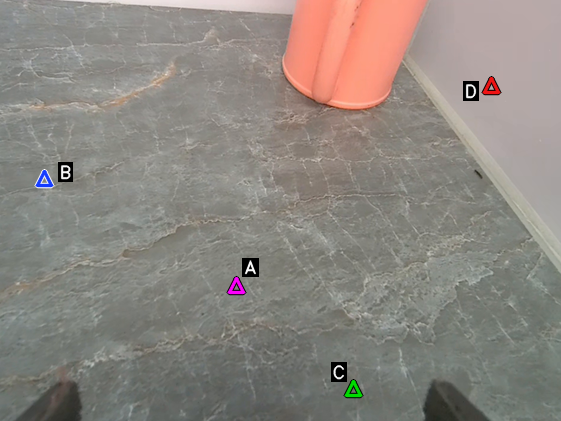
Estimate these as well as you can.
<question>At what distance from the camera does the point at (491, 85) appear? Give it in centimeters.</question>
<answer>32.6 centimetres</answer>
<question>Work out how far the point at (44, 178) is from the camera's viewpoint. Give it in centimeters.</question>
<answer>21.6 centimetres</answer>
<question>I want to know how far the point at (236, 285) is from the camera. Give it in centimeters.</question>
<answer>20.0 centimetres</answer>
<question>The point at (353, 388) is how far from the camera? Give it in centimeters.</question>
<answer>18.0 centimetres</answer>
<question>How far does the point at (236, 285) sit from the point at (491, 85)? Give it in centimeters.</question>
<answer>25.9 centimetres</answer>
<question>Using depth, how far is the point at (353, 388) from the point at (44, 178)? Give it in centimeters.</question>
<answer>19.0 centimetres</answer>
